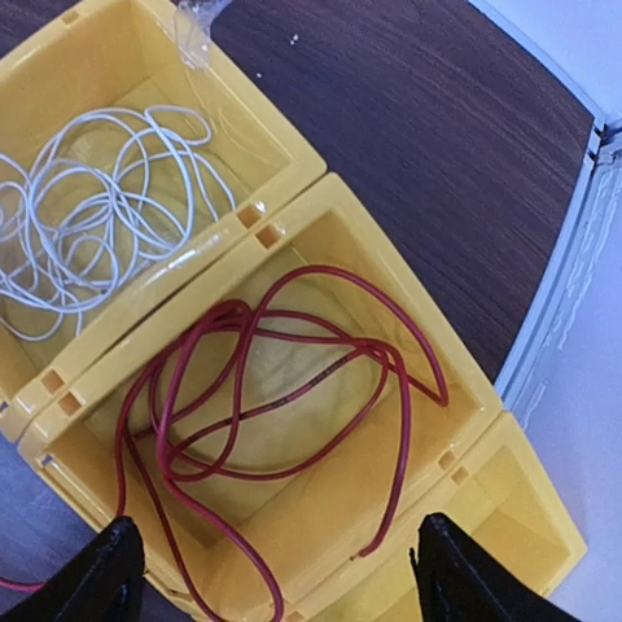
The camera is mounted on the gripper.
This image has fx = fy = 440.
Please tell me how far I should go up or down in the gripper's own frame to center on the yellow bin at (106, 52). Answer: 13 centimetres up.
Side of the yellow bin at (106, 52) with respect to the end effector: left or right? Answer: Left.
Teleop check — nudging the hand 30 centimetres forward, would it still be short of the yellow bin at (106, 52)? Reply YES or NO. Answer: NO.
